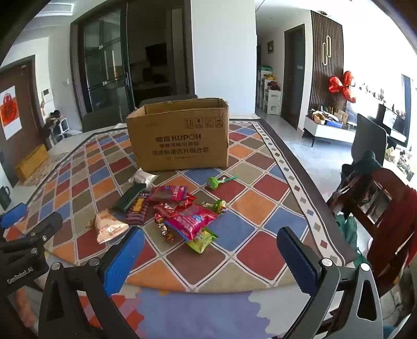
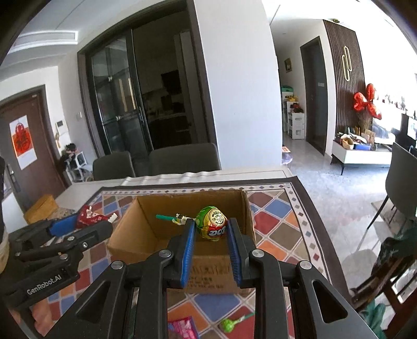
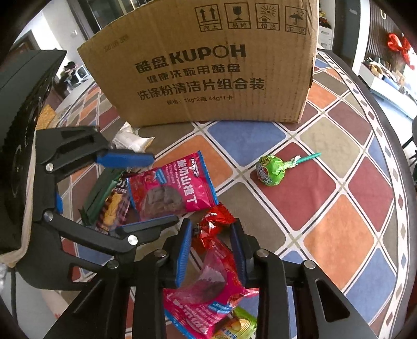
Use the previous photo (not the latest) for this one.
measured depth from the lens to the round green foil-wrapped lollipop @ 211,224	11.1 cm.
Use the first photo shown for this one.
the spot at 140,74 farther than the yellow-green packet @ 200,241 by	265.8 cm.
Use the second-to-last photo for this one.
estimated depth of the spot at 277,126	126.5 cm.
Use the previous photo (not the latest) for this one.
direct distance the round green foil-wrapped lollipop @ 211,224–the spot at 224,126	132.3 cm.
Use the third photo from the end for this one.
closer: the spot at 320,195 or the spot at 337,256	The spot at 337,256.
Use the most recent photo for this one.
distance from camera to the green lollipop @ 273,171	11.7 cm.
